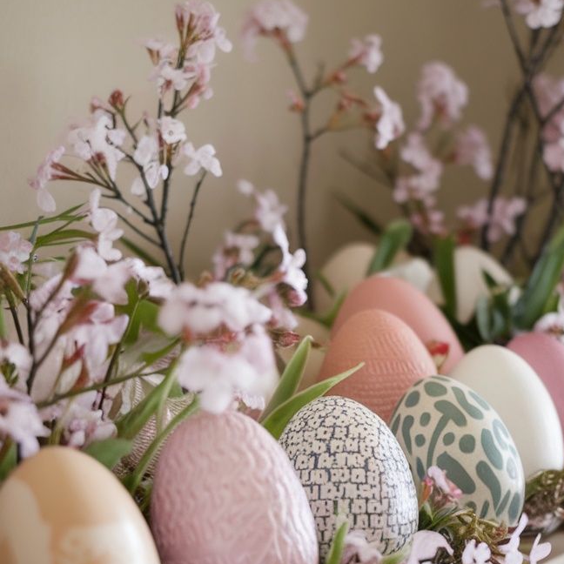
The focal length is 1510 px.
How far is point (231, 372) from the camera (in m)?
0.415
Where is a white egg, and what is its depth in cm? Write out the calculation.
Pixel: (352, 473)
Endpoints: (307, 404), (401, 547)
Size in pixels = √((401 − 307)² + (547 − 404)²) = 171 px
Physical size ≈ 5.7 cm
Depth = focal length × physical size / size in pixels = 1510 × 5.7 / 171 = 50.3 cm
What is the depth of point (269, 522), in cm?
46.3
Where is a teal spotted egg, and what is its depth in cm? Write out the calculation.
Pixel: (461, 445)
Endpoints: (409, 389), (520, 510)
Size in pixels = √((520 − 409)² + (510 − 389)²) = 164 px
Physical size ≈ 6.0 cm
Depth = focal length × physical size / size in pixels = 1510 × 6.0 / 164 = 55.2 cm
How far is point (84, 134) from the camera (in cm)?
53.3
